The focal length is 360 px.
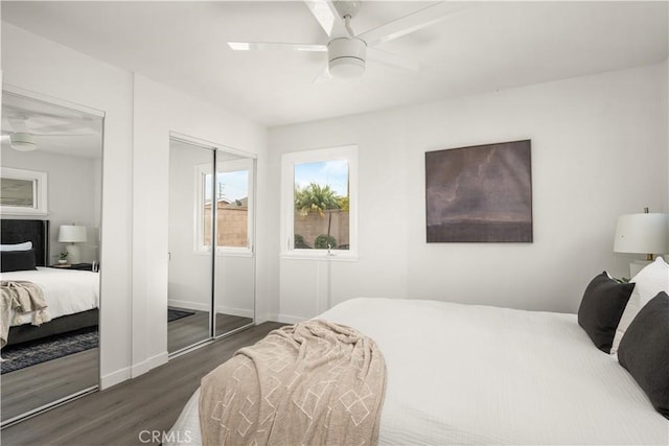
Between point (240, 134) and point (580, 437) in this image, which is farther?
point (240, 134)

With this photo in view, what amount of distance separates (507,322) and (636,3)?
6.86 feet

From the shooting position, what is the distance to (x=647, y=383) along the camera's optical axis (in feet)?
4.11

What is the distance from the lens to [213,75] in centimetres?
311

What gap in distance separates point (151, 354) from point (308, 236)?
6.94ft

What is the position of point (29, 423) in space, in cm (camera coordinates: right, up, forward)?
(-193, -127, 225)

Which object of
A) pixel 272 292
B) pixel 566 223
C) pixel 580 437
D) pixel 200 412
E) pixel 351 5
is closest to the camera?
pixel 580 437

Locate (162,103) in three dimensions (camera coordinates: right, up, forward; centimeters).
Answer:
(-159, 110, 328)

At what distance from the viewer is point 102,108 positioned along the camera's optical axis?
2.80 meters

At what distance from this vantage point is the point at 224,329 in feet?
13.4

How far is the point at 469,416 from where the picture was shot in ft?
3.97

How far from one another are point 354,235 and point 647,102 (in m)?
2.86

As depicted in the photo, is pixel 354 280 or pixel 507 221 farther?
pixel 354 280

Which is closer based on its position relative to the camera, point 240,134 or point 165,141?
point 165,141

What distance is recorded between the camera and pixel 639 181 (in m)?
2.91

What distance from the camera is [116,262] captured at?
288cm

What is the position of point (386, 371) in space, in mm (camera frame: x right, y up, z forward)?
(224, -642, 1537)

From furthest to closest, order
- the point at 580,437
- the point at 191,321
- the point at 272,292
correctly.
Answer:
the point at 272,292
the point at 191,321
the point at 580,437

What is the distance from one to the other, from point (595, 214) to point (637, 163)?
503 mm

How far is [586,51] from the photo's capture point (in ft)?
8.80

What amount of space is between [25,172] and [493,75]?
12.0 feet

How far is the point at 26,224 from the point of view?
2430 millimetres

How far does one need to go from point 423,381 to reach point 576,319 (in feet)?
5.18
